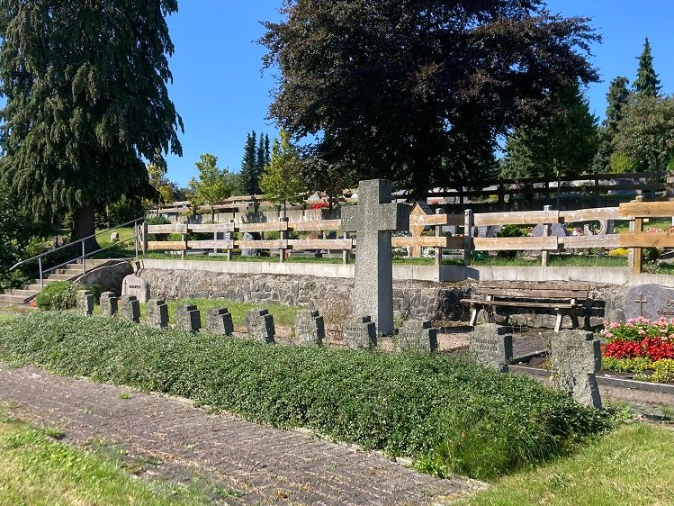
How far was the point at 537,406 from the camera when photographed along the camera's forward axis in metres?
5.40

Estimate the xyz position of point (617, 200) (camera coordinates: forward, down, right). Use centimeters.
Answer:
(2697, -228, 1216)

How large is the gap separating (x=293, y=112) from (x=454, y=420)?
17.6m

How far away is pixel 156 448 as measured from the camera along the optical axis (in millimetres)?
5690

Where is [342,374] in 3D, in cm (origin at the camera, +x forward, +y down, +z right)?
(648, 126, 6)

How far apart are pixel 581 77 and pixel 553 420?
18474 millimetres

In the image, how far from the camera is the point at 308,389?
6.40 meters

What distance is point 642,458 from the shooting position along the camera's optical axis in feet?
15.9

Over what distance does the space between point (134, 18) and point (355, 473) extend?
82.7ft

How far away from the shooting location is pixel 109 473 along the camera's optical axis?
491 cm

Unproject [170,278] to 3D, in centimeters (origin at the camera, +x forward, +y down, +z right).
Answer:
(1994, 81, -523)

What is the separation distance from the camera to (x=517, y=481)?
4.68 meters

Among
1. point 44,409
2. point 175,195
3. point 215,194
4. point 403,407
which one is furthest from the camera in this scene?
point 175,195

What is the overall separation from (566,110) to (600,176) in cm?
354

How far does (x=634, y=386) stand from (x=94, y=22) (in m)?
24.2

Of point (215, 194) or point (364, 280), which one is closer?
point (364, 280)

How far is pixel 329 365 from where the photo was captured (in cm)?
677

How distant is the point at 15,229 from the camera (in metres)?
22.3

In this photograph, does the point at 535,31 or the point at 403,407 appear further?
the point at 535,31

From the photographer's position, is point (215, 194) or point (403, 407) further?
point (215, 194)

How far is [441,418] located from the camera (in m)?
5.39

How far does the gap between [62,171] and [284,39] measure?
33.9 ft

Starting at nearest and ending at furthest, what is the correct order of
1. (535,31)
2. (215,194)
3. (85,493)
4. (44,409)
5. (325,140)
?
(85,493), (44,409), (535,31), (325,140), (215,194)
